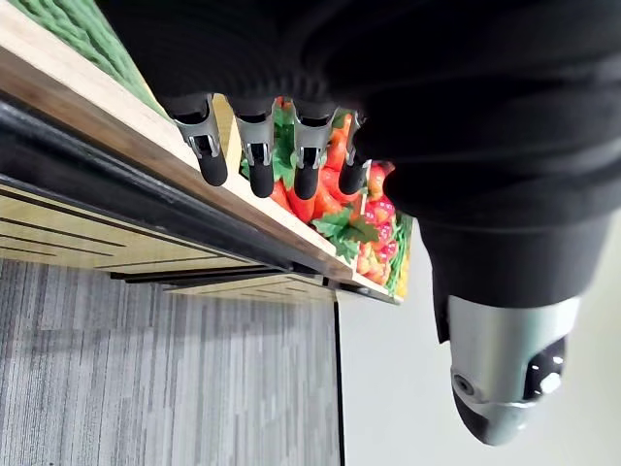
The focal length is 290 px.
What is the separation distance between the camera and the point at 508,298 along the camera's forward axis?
0.197 feet

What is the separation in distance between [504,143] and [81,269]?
3.109 ft

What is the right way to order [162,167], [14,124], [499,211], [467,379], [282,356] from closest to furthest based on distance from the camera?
1. [499,211]
2. [467,379]
3. [14,124]
4. [162,167]
5. [282,356]

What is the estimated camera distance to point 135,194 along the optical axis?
0.641ft

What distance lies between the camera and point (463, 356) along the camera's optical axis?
0.072m

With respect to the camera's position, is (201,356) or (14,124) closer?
(14,124)

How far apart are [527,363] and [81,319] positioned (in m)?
0.945

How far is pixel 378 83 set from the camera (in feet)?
0.171

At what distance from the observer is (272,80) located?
6.9cm

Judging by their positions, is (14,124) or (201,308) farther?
(201,308)

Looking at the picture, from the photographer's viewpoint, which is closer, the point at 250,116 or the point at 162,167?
the point at 250,116

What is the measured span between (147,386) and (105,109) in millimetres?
949

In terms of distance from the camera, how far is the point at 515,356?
0.214 feet

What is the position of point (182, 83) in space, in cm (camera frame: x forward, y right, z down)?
(7.8, -3.6, -4.2)

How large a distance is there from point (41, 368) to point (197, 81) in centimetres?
89.3

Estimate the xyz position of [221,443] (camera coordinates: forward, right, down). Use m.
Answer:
(1.040, -0.343, 0.708)

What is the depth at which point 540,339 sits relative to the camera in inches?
2.46

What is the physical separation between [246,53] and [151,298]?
3.213ft

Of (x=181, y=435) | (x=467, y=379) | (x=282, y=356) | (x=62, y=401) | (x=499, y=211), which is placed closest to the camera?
(x=499, y=211)

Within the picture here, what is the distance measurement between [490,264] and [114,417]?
102.8 cm

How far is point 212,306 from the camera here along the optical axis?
106.2 cm

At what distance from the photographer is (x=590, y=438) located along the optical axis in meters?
1.575

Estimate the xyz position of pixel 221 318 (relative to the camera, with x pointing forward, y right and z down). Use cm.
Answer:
(109.3, -36.1, 28.4)
